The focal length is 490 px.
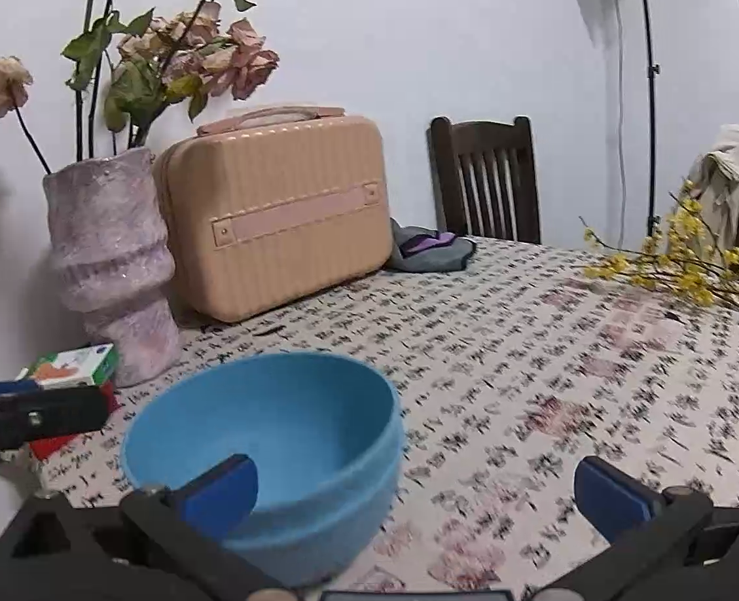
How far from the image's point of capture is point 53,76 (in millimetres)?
506

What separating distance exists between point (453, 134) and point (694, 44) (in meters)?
1.250

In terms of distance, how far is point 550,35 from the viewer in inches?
54.22

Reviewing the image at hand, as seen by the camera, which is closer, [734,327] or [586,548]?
[586,548]

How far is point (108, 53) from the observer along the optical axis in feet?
1.780

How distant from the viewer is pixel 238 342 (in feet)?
1.883

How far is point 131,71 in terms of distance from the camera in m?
0.402

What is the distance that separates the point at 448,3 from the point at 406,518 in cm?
114.6

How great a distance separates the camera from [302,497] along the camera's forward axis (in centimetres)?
18.5

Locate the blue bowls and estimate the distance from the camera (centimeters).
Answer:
[286,461], 30.5 centimeters

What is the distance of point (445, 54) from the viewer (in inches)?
41.21

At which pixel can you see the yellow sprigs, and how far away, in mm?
[679, 265], 558 mm

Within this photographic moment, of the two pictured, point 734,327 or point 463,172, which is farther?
point 463,172

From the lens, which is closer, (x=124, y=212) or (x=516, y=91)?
(x=124, y=212)

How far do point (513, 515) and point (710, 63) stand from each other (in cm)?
195.7

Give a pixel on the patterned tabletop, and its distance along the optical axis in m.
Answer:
(646,396), 0.367 m

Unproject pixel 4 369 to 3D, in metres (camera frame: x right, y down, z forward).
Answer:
(-0.503, 0.078, 0.523)

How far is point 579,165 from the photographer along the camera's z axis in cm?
163.3

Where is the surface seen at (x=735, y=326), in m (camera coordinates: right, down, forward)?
(0.438, 0.022, 0.466)

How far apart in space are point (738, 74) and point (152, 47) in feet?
6.538
